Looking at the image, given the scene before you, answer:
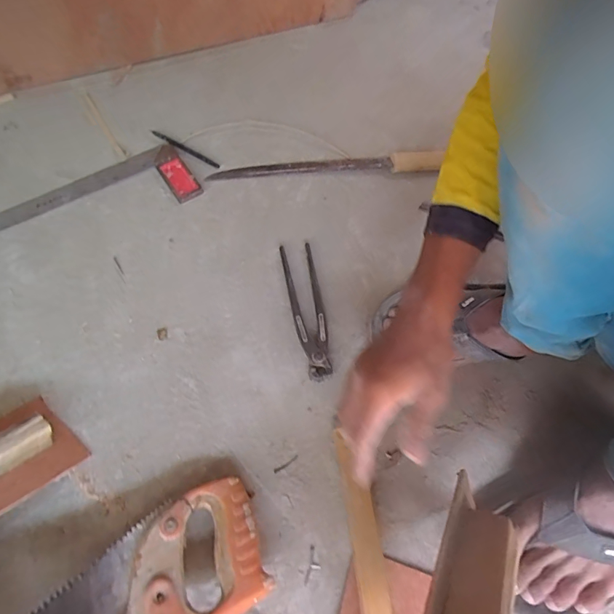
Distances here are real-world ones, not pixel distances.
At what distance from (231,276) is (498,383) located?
360 millimetres

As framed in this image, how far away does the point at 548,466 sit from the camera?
0.440 m

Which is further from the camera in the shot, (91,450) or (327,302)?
(327,302)

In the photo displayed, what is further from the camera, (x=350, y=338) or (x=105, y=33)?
(x=105, y=33)

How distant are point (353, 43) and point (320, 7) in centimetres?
21.9

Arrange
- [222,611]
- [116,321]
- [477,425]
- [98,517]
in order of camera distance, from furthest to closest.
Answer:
[116,321]
[477,425]
[98,517]
[222,611]

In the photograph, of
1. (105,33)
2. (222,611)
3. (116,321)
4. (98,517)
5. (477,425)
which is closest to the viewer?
(222,611)

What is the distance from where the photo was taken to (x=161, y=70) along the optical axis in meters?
0.720

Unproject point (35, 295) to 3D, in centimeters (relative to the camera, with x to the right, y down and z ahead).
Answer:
(-34.9, -1.4, 52.1)

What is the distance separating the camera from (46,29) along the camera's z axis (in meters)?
0.666

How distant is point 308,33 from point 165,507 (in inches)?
32.12

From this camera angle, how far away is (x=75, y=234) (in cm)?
56.2

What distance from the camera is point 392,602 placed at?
0.376 m

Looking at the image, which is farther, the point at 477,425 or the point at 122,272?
the point at 122,272

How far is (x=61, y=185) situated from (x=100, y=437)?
0.394 metres

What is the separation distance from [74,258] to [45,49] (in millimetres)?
461

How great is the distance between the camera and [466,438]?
45.5cm

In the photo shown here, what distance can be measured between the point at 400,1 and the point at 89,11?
2.044 ft

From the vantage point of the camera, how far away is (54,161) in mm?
614

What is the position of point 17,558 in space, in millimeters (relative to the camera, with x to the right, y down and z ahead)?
(-278, 241, 390)

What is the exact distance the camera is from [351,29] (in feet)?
2.608

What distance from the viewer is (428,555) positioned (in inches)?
15.75

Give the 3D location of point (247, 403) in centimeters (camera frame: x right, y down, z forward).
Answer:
(-6.8, 11.1, 46.6)
